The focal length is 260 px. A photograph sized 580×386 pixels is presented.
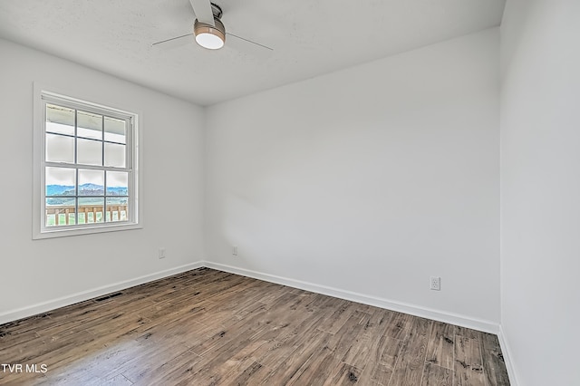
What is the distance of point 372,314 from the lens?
2.60 meters

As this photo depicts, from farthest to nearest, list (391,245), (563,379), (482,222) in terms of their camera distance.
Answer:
1. (391,245)
2. (482,222)
3. (563,379)

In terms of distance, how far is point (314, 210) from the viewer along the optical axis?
10.5 feet

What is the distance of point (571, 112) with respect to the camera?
3.05 feet

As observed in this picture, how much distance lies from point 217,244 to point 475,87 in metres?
3.76

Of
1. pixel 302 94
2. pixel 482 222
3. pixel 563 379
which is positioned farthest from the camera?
pixel 302 94

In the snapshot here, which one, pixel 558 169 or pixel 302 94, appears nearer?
pixel 558 169

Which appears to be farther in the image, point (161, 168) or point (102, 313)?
point (161, 168)

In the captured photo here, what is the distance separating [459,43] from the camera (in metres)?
2.39

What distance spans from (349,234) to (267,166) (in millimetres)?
1441

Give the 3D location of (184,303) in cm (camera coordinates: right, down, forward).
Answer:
(-115, 120, 289)

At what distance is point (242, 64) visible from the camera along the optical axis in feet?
9.50

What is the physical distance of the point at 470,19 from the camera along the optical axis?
2145 millimetres

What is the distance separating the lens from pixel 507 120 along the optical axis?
1969 mm

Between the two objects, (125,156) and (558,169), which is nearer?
(558,169)

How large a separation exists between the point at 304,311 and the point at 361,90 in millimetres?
2426

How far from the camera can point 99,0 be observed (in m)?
1.90

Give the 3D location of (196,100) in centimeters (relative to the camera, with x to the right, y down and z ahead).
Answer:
(-142, -141, 402)

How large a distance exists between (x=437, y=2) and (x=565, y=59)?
136 cm

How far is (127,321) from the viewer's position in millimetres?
2477

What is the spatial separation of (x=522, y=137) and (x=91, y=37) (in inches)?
134

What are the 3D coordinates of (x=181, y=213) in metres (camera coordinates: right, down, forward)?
(-1.65, 0.31, 4.03)

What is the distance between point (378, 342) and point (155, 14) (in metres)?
3.14
